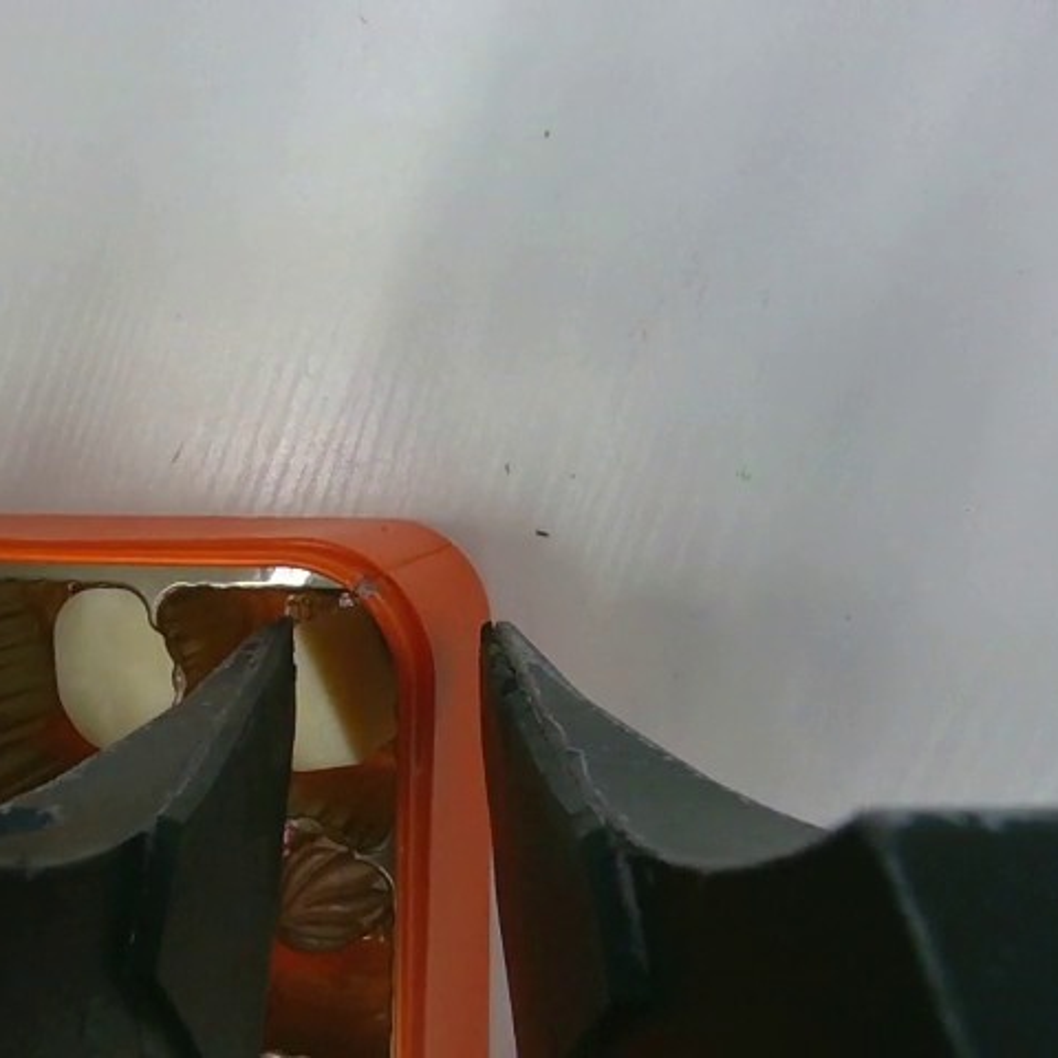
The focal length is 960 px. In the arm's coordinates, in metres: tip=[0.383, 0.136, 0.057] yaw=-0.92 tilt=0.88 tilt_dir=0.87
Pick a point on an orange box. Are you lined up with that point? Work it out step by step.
Orange box: pixel (395, 563)
Going straight down, the gripper lands at: (384, 639)
Offset right in the image ≈ 0.000 m
Offset up in the image ≈ 0.011 m
Image right, in the arm's axes = (cos(yaw), sin(yaw)) = (cos(-0.92), sin(-0.92)) = (0.606, -0.796)
Image up, in the arm's axes = (-sin(yaw), cos(yaw)) = (0.796, 0.606)
Move = offset right × image right + offset up × image up = 0.000 × (0.606, -0.796) + 0.011 × (0.796, 0.606) = (0.009, 0.007) m
Target = tip + move = (0.383, 0.136) + (0.009, 0.007) = (0.392, 0.143) m
Distance to move = √(0.009² + 0.007²) = 0.011 m
Lined up (within 0.02 m)? 0.011 < 0.02, so yes
